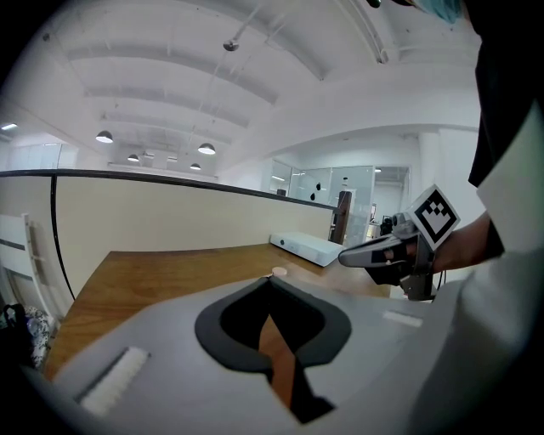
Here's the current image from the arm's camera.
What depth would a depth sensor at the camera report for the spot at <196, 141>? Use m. 4.05 meters.
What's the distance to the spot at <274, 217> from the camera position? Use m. 0.72 meters.
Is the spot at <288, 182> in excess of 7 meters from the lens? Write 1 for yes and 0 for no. 0
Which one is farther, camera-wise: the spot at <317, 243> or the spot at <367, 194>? The spot at <367, 194>.
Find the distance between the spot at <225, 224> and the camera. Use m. 0.54 meters.
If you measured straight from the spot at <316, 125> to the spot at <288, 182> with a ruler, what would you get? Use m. 2.51 meters.
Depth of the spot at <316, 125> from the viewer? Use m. 2.04 meters.
